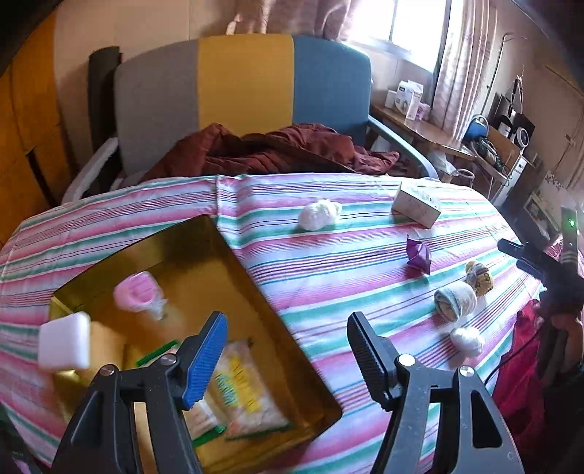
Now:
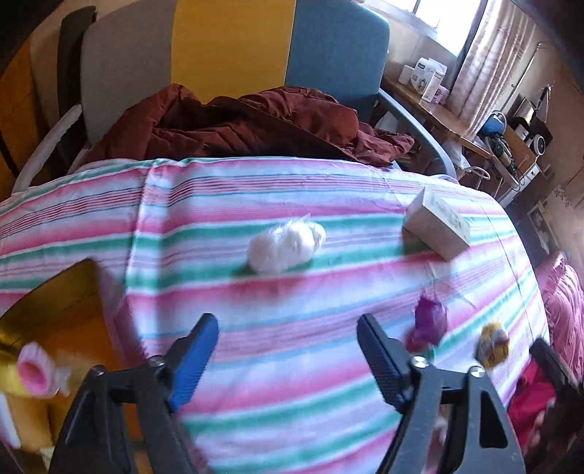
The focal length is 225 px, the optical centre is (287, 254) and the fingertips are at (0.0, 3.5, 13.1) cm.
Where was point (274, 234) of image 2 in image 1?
[313, 206]
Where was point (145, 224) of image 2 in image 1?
[224, 211]
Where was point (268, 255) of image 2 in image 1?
[311, 217]
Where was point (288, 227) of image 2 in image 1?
[320, 203]
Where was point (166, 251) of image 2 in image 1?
[242, 224]
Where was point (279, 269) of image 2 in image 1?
[318, 227]
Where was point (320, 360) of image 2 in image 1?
[350, 276]
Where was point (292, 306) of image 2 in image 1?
[328, 247]
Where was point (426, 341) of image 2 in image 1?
[418, 268]
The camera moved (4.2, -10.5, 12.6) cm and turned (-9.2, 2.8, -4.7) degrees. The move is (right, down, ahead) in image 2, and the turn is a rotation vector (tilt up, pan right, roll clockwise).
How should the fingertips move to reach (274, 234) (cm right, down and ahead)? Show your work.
In image 1: (313, 206)
Lens distortion: small
Without the rotation = (313, 206) rotated by (9.2, -2.8, 4.7) degrees = (308, 169)
Disparity in y = 169 − 234 = -65 px
Pixels from centre = 169 − 254 = -85 px
Depth = (focal length × move down − pixels from centre × move ahead) / disparity = (225 × (-10.5) − (-85) × 12.6) / (-65) = (-2362.5 − (-1071)) / (-65) = -1291.5 / (-65) = 19.9 cm
Right of the camera = (x − centre x) × depth / focal length = (274 − 287) × 19.9 / 225 = -1.1 cm
Down from the camera = (y − centre y) × depth / focal length = (234 − 254) × 19.9 / 225 = -1.8 cm
Offset = (right, down, depth) − fingertips = (-1.1, -1.8, 19.9) − (0.0, 3.5, 13.1) = (-1.1, -5.3, 6.8) cm
Is that point where the fingertips would close? no
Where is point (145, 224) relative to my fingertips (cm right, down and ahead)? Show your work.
In image 1: (224, 211)
Lens distortion: too large to triangulate
Estimated depth ≈ 21.0 cm
Right of the camera ≈ -15.5 cm
Down from the camera ≈ -3.3 cm
Offset = (right, down, depth) − fingertips = (-15.5, -3.3, 21.0) − (0.0, 3.5, 13.1) = (-15.5, -6.8, 7.9) cm
Is that point where the fingertips would close? no
